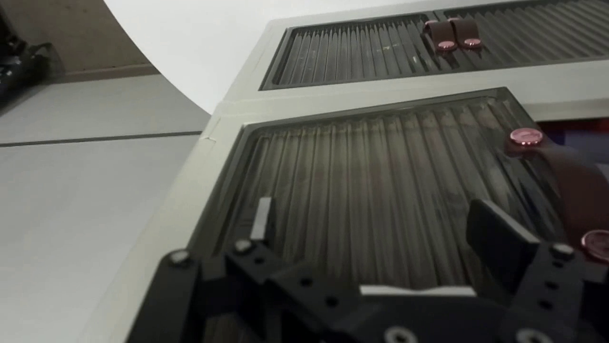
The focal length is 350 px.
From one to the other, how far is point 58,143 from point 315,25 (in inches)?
39.24

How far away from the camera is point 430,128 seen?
255 mm

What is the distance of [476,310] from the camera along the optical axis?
0.295ft

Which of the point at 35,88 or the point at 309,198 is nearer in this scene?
the point at 309,198

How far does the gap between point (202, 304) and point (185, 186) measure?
14.8 centimetres

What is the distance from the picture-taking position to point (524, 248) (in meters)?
0.123

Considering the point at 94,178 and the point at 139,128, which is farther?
the point at 139,128

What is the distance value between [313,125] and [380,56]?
155mm

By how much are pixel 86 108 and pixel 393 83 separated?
52.28 inches

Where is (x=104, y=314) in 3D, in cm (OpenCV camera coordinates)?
(-9.7, 6.9, 16.9)

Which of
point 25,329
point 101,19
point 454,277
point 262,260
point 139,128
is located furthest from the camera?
point 101,19

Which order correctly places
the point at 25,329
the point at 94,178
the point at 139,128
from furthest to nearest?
the point at 139,128, the point at 94,178, the point at 25,329

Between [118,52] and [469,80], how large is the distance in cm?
164.0

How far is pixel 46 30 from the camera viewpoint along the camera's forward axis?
1.512 meters

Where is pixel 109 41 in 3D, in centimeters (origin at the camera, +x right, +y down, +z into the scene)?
(-84.5, -56.8, 151.1)

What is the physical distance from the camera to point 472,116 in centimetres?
25.6

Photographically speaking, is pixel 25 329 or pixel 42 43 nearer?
pixel 25 329

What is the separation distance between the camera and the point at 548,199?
7.20 inches

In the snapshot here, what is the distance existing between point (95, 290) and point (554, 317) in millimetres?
711

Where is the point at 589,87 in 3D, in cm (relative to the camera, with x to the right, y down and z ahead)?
(21.0, -6.3, 25.8)

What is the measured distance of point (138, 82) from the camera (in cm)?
143.5

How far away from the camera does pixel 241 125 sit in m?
0.302

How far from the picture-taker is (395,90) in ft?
1.002
